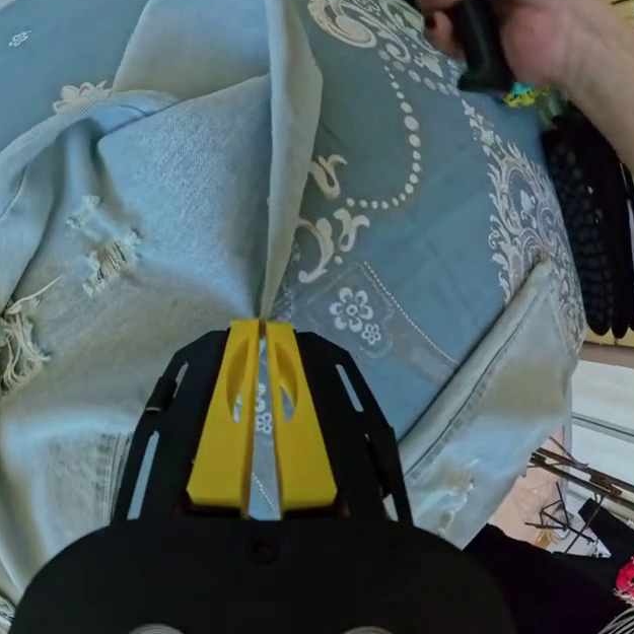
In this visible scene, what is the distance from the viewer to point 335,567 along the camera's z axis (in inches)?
1.69

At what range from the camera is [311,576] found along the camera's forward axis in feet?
0.134

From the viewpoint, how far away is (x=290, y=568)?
4.2cm

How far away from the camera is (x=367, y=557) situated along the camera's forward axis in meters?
0.046

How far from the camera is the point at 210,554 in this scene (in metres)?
0.041

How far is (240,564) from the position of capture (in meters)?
0.041

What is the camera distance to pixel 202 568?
0.125ft

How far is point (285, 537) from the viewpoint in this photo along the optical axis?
47 millimetres
